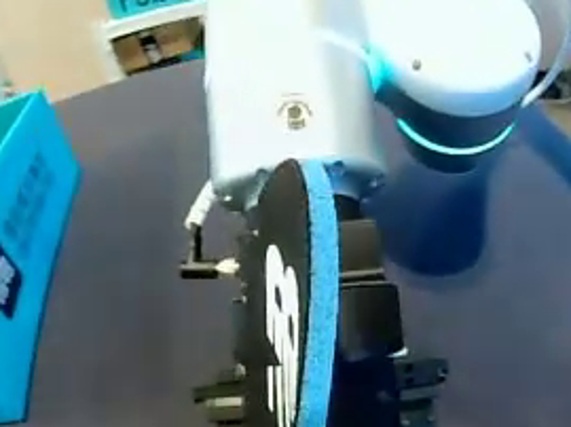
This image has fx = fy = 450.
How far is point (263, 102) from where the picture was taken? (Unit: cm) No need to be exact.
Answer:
About 22cm from the camera.
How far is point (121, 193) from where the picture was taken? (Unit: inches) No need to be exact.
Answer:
Somewhere near 21in.
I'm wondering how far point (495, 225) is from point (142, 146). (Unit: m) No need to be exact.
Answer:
I'd say 0.46m.
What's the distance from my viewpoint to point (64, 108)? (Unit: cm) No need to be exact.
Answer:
Approximately 77cm.
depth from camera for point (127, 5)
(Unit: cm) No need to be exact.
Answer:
Roughly 138cm.
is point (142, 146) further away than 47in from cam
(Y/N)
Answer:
N
